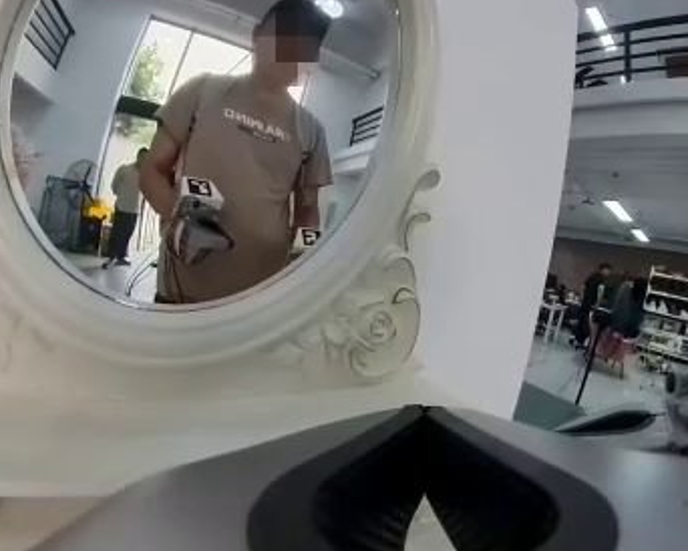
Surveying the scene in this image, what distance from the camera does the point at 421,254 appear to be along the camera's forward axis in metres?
0.426

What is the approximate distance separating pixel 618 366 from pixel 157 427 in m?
5.079

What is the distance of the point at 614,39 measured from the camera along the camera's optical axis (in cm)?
166.1

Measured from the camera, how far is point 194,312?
30.0 cm

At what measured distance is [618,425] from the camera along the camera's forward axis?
0.168 metres

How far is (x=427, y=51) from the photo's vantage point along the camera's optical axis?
33.4 centimetres

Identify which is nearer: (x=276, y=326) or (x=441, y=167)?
(x=276, y=326)

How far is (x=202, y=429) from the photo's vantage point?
286 millimetres

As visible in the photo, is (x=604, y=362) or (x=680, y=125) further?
(x=604, y=362)

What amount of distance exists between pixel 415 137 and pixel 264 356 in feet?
1.053

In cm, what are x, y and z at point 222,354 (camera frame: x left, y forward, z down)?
(12.5, 30.8, 8.0)

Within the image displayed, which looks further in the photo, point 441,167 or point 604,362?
point 604,362

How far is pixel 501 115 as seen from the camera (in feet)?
1.551

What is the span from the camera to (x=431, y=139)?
0.392 meters

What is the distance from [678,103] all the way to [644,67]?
0.677 metres

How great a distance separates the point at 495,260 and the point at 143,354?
0.566 metres

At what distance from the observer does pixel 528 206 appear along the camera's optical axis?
583 mm

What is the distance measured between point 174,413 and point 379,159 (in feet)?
1.197

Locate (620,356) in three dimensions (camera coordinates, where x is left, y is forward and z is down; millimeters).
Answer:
(-3854, 3120, 1247)

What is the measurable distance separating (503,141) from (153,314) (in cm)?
60.2

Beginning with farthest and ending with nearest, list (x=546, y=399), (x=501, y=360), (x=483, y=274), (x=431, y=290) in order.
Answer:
(x=546, y=399) → (x=501, y=360) → (x=483, y=274) → (x=431, y=290)

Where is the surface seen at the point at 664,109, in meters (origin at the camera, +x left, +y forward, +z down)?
(-2.290, 1.260, -1.262)

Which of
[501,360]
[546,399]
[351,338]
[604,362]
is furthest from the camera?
[604,362]
